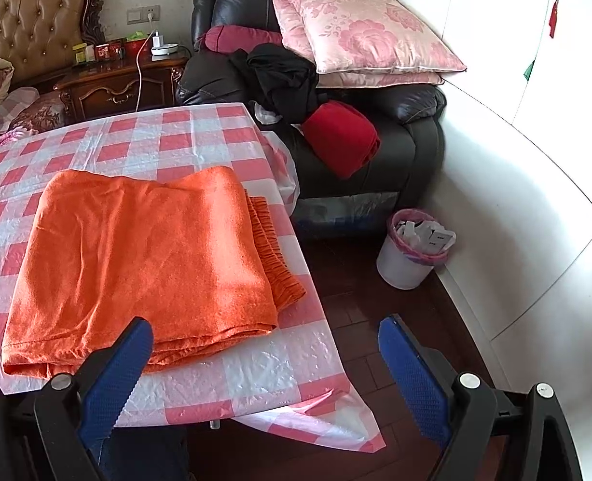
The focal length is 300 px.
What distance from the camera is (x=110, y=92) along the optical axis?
0.937 m

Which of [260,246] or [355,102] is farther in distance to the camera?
[355,102]

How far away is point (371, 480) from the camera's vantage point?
63.6cm

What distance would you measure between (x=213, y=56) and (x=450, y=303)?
1.285m

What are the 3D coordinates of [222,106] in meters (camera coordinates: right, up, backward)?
(-0.156, 0.293, -0.592)

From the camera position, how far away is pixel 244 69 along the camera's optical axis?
807mm

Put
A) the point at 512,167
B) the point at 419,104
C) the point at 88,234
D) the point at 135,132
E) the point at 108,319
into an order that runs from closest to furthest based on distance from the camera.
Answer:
the point at 108,319
the point at 88,234
the point at 135,132
the point at 512,167
the point at 419,104

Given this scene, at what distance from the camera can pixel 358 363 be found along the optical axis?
2.901ft

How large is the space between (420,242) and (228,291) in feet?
2.746

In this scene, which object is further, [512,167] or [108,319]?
[512,167]

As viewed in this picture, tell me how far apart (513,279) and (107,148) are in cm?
113.1

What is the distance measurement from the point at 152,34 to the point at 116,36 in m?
0.292

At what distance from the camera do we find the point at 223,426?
2.287 ft

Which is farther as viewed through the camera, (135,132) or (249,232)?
(135,132)

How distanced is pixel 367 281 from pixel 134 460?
99.8 cm

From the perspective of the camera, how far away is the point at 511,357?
76.4 cm

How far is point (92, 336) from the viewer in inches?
7.82

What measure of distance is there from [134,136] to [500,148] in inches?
39.45

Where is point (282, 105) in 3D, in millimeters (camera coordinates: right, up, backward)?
(-32, 378, -776)

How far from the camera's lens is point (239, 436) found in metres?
0.686

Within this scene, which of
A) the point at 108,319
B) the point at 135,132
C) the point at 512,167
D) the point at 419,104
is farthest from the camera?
the point at 419,104

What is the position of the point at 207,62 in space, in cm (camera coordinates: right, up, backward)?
(-28.7, 60.3, -84.9)

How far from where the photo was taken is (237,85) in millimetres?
769
